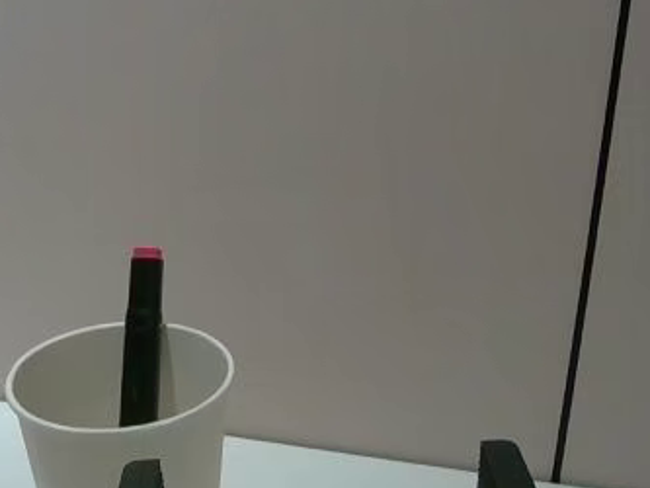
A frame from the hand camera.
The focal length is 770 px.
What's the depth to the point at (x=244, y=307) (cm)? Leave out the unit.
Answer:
42.2
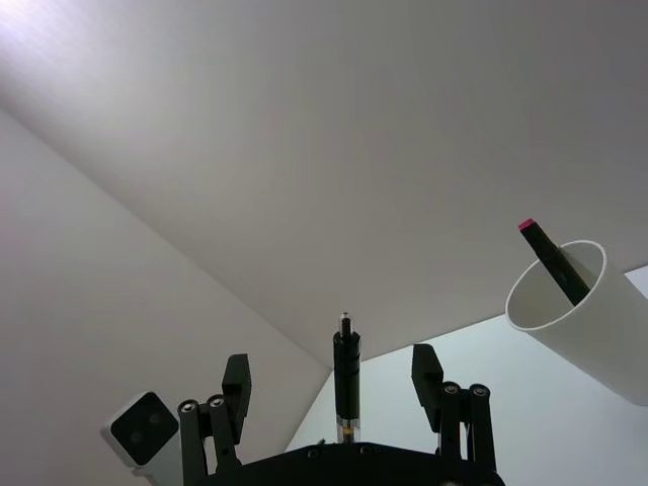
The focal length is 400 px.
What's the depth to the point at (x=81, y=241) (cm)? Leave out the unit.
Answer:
75.5
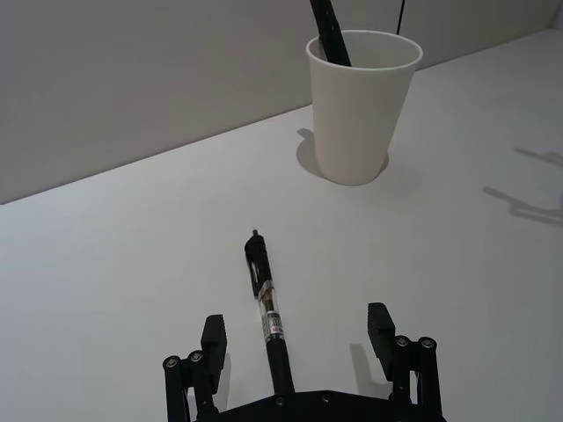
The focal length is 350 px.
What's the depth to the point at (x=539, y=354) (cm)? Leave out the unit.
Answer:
21.3
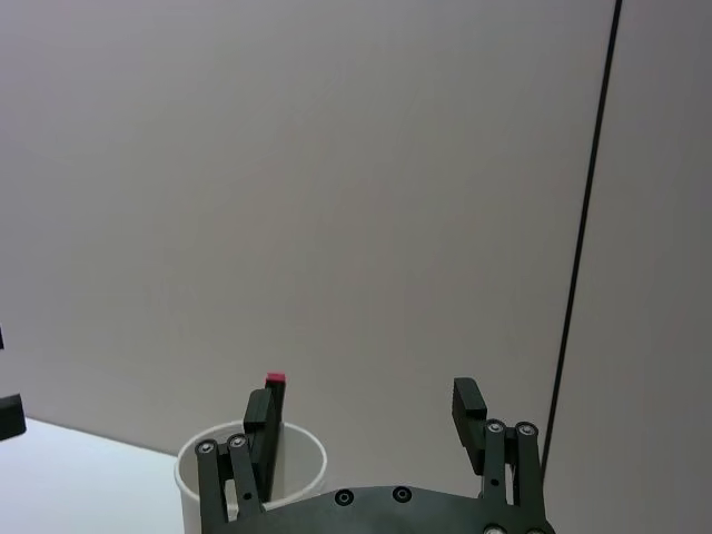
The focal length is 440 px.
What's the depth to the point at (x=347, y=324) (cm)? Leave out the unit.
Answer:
36.4
